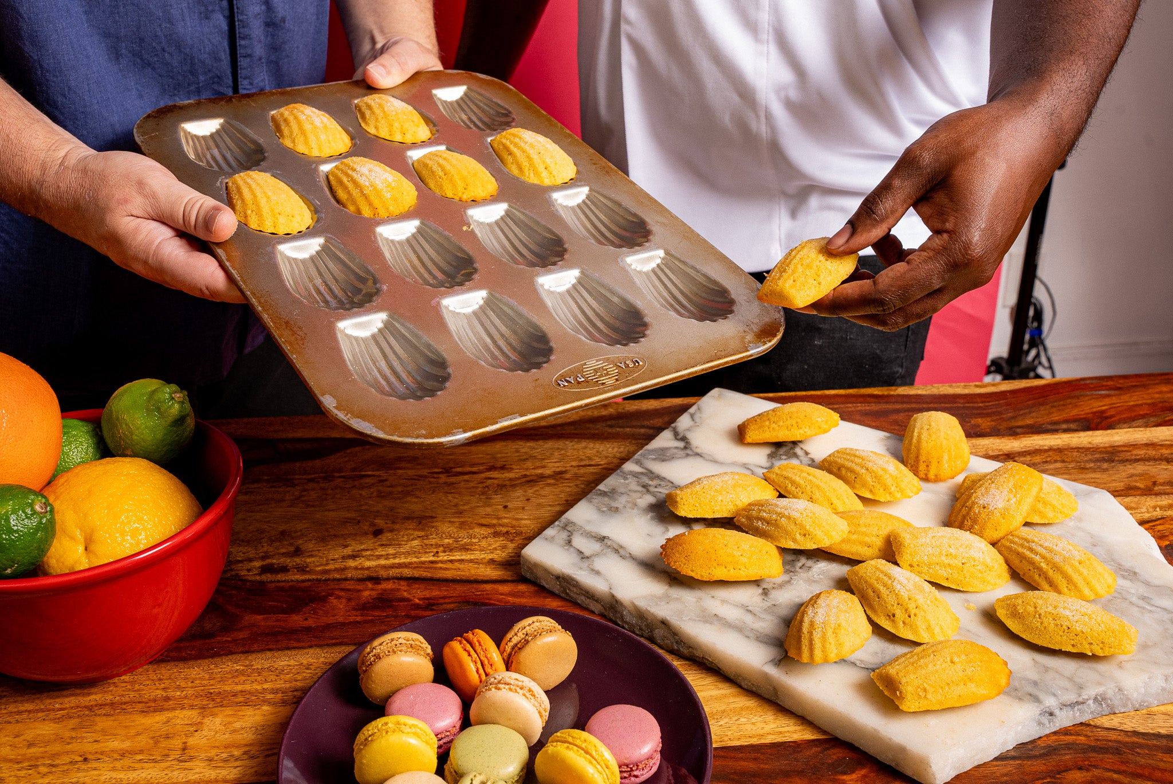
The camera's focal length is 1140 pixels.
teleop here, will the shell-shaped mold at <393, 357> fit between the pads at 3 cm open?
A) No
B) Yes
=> A) No
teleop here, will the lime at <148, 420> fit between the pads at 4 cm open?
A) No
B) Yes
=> A) No
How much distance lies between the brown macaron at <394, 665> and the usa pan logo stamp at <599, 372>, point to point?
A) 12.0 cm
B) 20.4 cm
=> B) 20.4 cm
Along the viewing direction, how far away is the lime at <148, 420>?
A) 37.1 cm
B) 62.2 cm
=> B) 62.2 cm
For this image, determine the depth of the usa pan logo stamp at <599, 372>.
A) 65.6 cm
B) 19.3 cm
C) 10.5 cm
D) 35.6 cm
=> A) 65.6 cm
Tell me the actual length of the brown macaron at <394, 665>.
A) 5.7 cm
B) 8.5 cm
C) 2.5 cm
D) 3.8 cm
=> D) 3.8 cm
